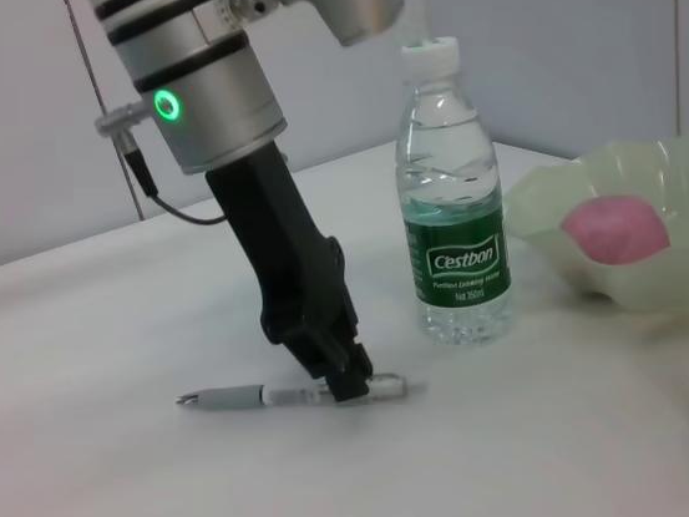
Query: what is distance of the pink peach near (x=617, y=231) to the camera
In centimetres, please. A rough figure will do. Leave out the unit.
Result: 45
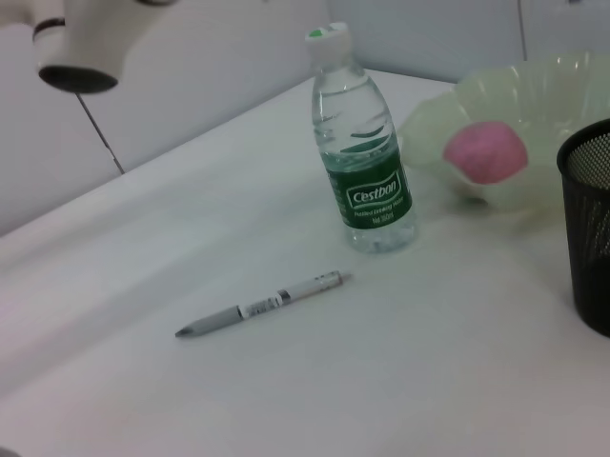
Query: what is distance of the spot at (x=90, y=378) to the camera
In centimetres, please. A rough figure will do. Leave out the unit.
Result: 46
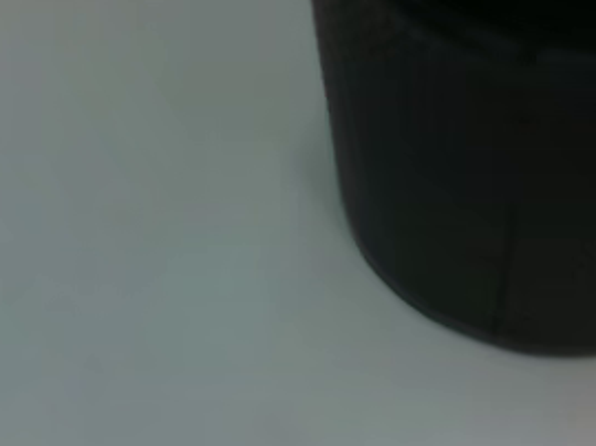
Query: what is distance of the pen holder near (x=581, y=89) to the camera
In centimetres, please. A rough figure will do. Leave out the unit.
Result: 15
